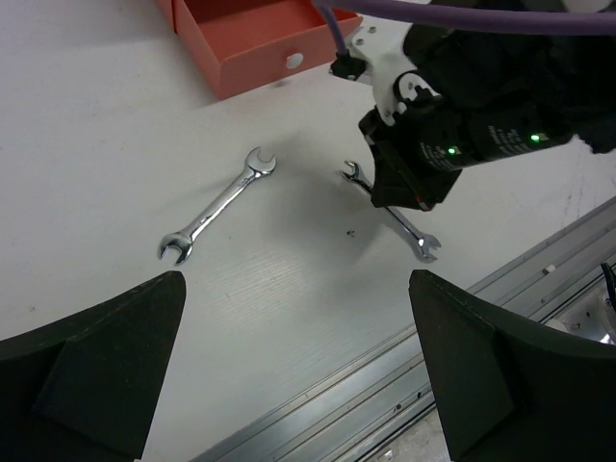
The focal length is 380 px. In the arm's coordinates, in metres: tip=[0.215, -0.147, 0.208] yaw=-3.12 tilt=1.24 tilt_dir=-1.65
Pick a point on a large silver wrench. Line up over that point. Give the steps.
Large silver wrench: pixel (257, 168)
Spot straight below the gripper: (241, 330)
Gap right in the image ≈ 0.007 m
Gap up in the image ≈ 0.166 m
Image right, in the arm's axes = (cos(yaw), sin(yaw)) = (cos(-3.12), sin(-3.12)) = (-1.000, -0.022)
Image up, in the arm's axes = (-sin(yaw), cos(yaw)) = (0.022, -1.000)
Move = gap right × image right + gap up × image up = 0.007 × (-1.000, -0.022) + 0.166 × (0.022, -1.000) = (-0.003, -0.166) m
New position = tip + move = (0.215, -0.147) + (-0.003, -0.166) = (0.212, -0.313) m
Distance to move = √((-0.003)² + (-0.166)²) = 0.166 m
Lined up before the move (within 0.02 m)? 0.166 ≥ 0.02, so no
